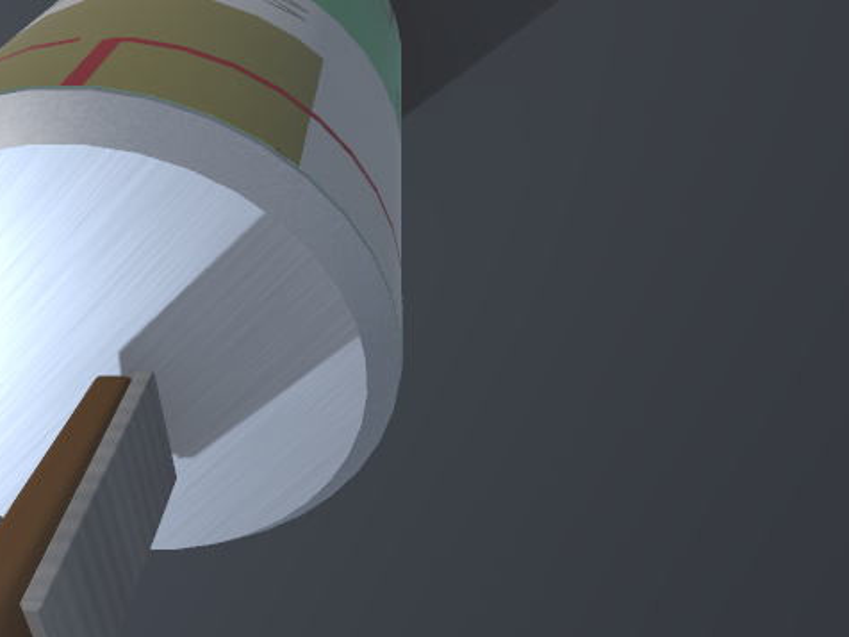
If we only count the gripper's forward direction, how far is the point at column 329, row 166 from the fingertips? Reply in plain English.
Answer: Still 13 mm.
The can at column 152, row 250, left or right of the fingertips, and how much? Reply in plain English.
Answer: Should be 41 mm to the left.
Which side would I find the point at column 329, row 166 on relative to my fingers, left or right? Reply in plain English.
Answer: Looks like left.
